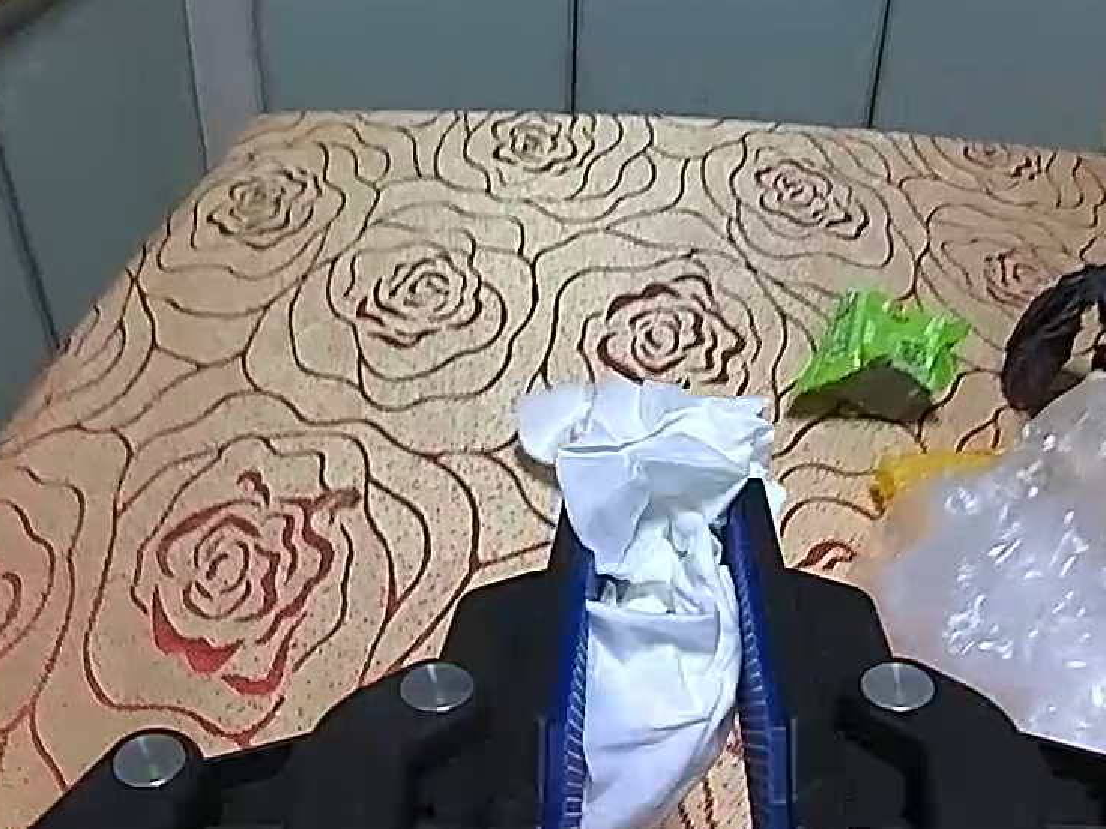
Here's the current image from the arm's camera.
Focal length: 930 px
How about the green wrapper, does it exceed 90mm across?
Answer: No
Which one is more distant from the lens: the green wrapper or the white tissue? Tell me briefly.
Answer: The green wrapper, by depth.
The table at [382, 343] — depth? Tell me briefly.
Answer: Maybe 331mm.
